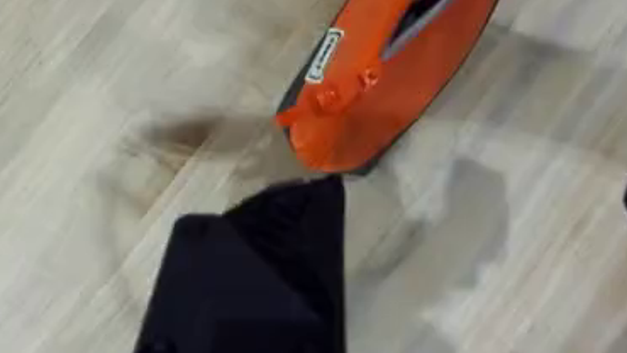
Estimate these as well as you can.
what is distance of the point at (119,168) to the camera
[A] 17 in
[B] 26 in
A
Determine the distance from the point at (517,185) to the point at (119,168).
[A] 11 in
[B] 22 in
A
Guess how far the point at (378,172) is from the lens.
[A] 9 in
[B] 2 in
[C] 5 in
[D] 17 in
D
